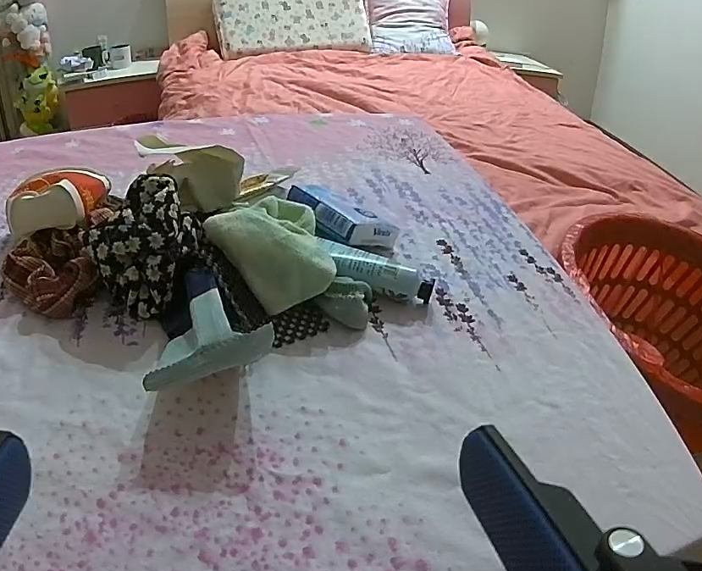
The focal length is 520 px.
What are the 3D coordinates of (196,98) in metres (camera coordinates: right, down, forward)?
(-0.445, -0.567, 1.447)

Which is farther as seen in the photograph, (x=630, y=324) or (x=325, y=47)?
(x=325, y=47)

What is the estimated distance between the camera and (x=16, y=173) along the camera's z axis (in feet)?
1.501

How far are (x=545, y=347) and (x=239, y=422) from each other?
0.190 meters

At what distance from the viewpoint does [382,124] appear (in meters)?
0.612

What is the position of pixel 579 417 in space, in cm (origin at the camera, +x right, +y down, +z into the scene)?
(13.0, 7.0, 26.4)

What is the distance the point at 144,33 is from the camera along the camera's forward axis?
204.8 centimetres

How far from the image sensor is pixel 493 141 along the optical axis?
54.19 inches

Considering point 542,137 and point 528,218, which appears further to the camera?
point 542,137

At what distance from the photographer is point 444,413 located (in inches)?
10.26

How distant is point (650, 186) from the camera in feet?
3.992

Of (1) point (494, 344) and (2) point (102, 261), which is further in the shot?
(1) point (494, 344)

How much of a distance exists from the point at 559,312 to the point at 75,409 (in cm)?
30.6

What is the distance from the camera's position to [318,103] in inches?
59.36

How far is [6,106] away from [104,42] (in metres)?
0.553

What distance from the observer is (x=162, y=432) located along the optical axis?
9.09 inches

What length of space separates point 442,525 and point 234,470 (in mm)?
96
